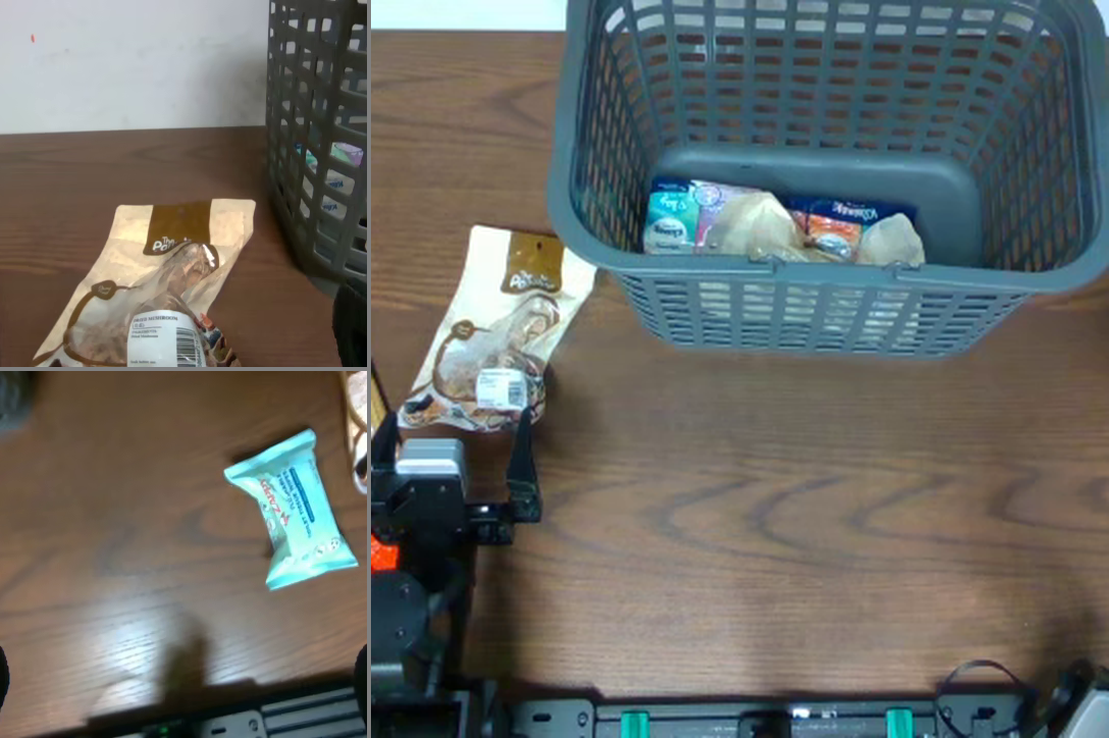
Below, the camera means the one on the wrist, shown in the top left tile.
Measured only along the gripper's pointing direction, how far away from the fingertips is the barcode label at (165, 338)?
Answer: 7.2 centimetres from the fingertips.
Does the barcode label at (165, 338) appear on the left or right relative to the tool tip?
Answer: Looks like right.
